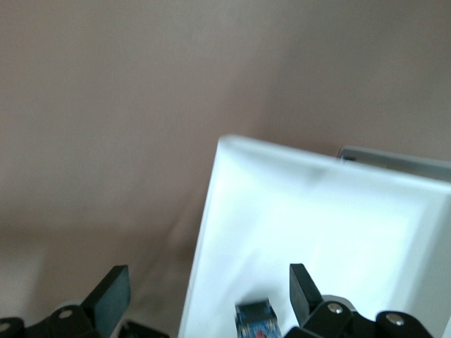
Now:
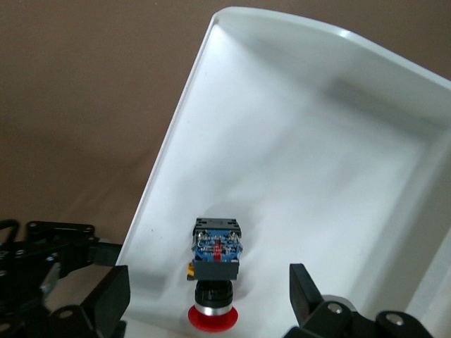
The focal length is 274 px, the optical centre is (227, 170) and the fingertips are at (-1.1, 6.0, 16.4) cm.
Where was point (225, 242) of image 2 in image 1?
[266, 333]
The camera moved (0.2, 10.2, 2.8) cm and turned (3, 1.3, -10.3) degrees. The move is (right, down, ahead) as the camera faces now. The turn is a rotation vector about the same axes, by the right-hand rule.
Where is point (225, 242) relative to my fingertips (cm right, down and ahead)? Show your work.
Match in image 1: (266, 333)
Lens distortion: small
With the camera's turn undone = (266, 333) rotated by (-3, -1.3, 10.3) degrees = (229, 357)
Disparity in y = 357 - 242 = 115 px
Pixels from centre = 357 - 170 = 187 px
Depth = (focal length * move down - pixels from centre * move ahead) / disparity = (274 * 10.2 - 187 * 2.8) / 115 = (2794.8 - 523.6) / 115 = 2271.2 / 115 = 19.7 cm
Right of the camera = (x - centre x) * depth / focal length = (225 - 227) * 19.7 / 274 = -0.1 cm
Down from the camera = (y - centre y) * depth / focal length = (242 - 170) * 19.7 / 274 = 5.2 cm
Offset = (right, down, depth) - fingertips = (-0.1, 5.2, 19.7) - (-1.1, 6.0, 16.4) = (1.0, -0.8, 3.3) cm
Between the fingers? no
